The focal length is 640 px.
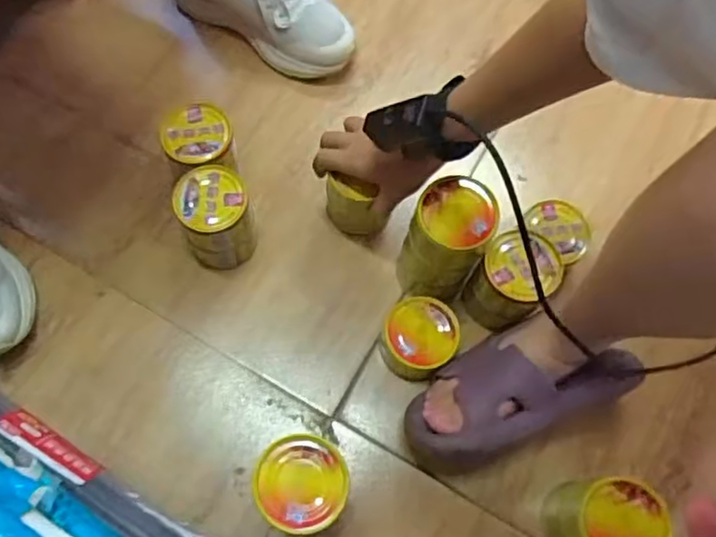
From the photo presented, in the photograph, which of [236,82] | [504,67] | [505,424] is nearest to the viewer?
[504,67]

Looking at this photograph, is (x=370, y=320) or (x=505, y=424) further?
(x=370, y=320)

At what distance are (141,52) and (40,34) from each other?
0.442 feet

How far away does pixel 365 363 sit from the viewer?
66.9 centimetres

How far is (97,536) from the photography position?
41.2cm

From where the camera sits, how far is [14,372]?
0.643m

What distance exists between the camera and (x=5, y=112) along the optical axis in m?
0.772

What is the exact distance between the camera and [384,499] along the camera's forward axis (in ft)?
2.002

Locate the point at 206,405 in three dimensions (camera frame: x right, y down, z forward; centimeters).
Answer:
(-15.3, 13.8, 64.2)

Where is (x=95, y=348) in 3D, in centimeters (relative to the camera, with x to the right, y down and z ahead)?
(-27.4, 8.4, 65.9)

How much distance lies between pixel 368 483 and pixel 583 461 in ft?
0.688

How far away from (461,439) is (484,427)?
0.074ft

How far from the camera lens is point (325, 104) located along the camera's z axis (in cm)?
77.9

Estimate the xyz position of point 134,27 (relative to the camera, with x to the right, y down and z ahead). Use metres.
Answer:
(-0.293, -0.317, 0.831)

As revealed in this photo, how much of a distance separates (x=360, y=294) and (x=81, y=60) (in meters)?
0.466

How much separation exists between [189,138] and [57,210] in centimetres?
20.5

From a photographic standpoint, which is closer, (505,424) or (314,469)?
(314,469)

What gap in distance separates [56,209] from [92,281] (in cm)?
10.8

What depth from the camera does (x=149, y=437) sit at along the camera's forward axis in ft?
2.065

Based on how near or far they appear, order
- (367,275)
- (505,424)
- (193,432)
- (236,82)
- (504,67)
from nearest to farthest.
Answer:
(504,67) → (505,424) → (193,432) → (367,275) → (236,82)

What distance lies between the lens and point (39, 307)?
2.201 feet

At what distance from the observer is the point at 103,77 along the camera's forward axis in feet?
2.576
